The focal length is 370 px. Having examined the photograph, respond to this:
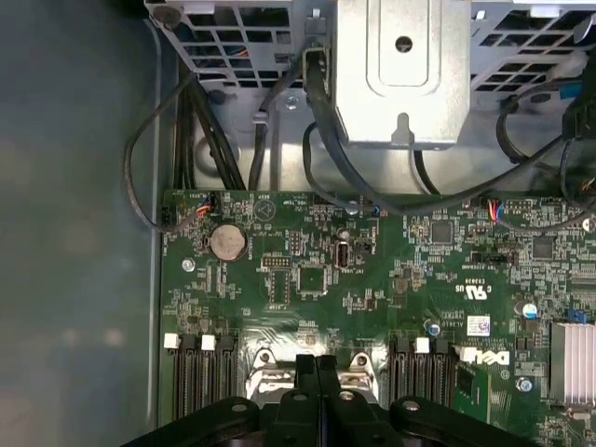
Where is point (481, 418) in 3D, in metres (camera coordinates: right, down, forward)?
(0.091, 0.093, 0.179)

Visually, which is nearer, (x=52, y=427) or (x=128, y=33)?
(x=52, y=427)

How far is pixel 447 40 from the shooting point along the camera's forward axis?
13.2cm

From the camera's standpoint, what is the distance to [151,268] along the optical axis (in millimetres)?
210

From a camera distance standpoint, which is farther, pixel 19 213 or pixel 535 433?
pixel 535 433

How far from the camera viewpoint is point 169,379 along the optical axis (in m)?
0.214

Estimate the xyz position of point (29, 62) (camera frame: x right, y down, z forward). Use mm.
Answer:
(-80, -50, 110)

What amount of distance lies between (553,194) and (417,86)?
146 mm

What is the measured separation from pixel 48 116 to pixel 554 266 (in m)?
0.253

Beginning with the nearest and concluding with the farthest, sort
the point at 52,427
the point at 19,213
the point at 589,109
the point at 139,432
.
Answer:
the point at 19,213, the point at 52,427, the point at 589,109, the point at 139,432

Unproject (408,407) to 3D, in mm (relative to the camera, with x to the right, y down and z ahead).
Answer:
(33, 52, 106)

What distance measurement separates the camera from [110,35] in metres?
0.159

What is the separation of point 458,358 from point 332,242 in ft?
0.300

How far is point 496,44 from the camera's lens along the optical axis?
0.164 metres

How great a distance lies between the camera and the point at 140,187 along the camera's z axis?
7.56 inches

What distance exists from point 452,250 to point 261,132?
13.4 centimetres

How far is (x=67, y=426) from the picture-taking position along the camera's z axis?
0.137 m

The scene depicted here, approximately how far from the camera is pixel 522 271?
0.690ft

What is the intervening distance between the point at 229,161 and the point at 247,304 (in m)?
0.087

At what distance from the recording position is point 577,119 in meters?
0.160

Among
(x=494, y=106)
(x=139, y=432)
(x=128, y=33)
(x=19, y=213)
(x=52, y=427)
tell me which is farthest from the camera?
(x=494, y=106)

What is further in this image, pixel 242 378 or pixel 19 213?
pixel 242 378

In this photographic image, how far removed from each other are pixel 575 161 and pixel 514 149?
4.4cm
